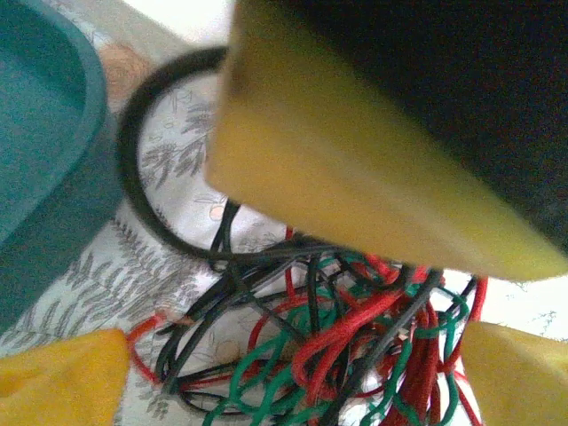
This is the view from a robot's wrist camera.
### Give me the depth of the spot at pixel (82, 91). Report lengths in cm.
About 16.6 cm

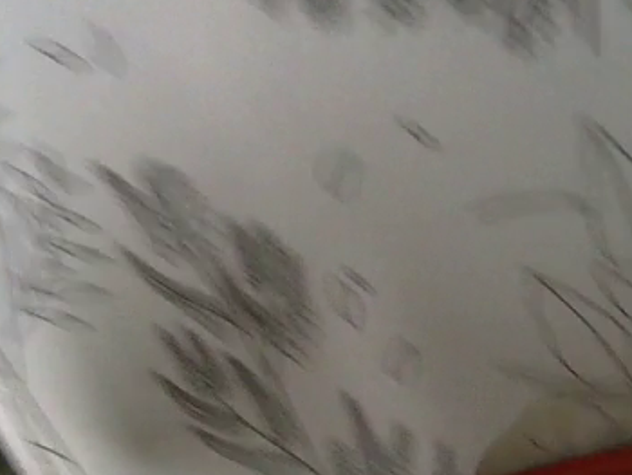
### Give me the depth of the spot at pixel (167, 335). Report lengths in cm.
About 9.0 cm

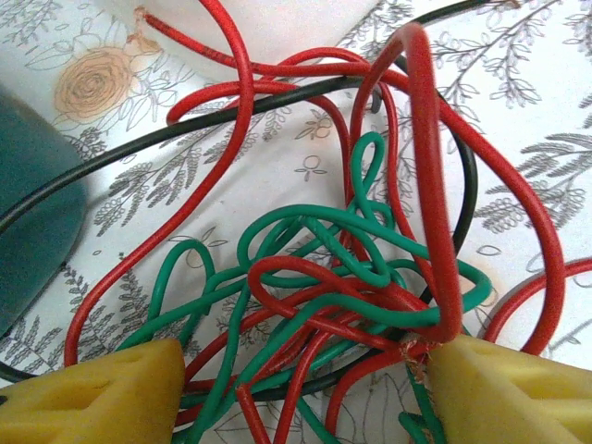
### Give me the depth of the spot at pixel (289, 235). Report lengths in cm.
About 11.4 cm

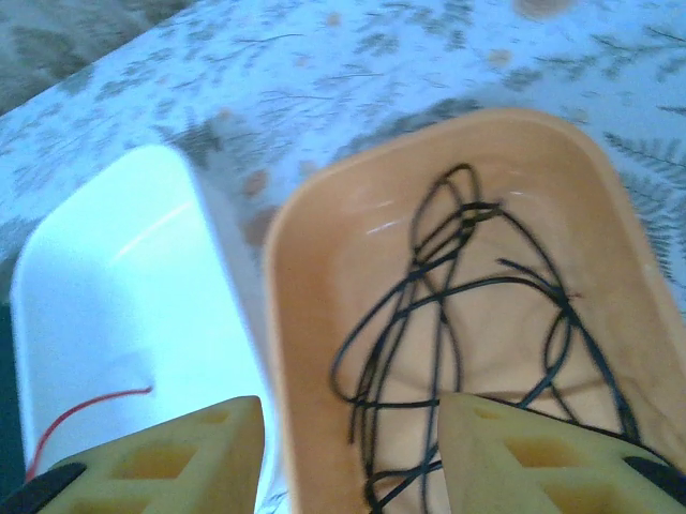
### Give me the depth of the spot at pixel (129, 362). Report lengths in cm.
About 31.2 cm

